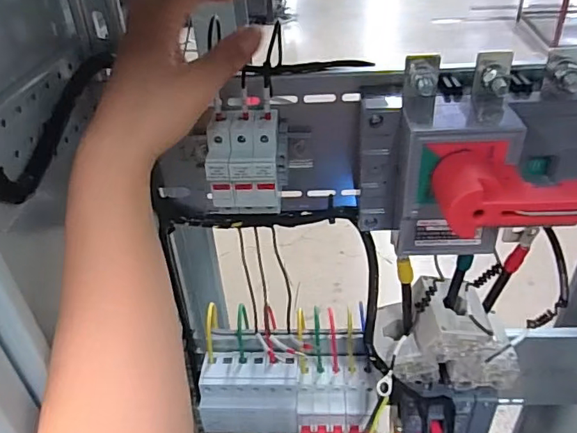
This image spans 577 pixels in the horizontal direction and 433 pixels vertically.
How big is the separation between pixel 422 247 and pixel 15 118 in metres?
0.297

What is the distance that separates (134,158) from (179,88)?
0.173ft

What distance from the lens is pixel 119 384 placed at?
279mm

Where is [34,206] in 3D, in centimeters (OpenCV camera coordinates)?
(-16.1, -0.6, 31.6)

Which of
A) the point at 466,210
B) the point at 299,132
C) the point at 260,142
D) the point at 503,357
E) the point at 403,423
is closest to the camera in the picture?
the point at 466,210

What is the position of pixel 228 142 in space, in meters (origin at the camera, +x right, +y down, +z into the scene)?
(-0.046, -0.056, 0.382)

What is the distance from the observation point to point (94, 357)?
10.89 inches

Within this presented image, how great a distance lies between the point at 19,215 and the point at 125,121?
89 mm

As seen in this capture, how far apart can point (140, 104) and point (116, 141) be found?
0.085 feet

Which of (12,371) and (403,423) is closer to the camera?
(12,371)

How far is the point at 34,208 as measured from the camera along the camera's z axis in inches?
12.47

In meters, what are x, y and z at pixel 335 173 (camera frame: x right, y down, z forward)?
(0.043, -0.039, 0.450)

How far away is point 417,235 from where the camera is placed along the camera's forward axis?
0.383 meters

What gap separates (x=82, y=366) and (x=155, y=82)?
168mm

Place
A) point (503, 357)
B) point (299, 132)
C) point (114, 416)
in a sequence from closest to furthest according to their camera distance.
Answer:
1. point (114, 416)
2. point (299, 132)
3. point (503, 357)

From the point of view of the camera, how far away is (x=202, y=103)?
31.9cm

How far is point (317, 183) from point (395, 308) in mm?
168

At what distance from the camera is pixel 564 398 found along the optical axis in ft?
2.078

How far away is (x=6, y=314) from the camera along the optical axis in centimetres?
26.8

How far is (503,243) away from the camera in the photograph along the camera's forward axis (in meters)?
0.454

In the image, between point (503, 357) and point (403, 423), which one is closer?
point (503, 357)

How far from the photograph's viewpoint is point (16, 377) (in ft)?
0.907

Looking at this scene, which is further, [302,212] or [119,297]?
[302,212]
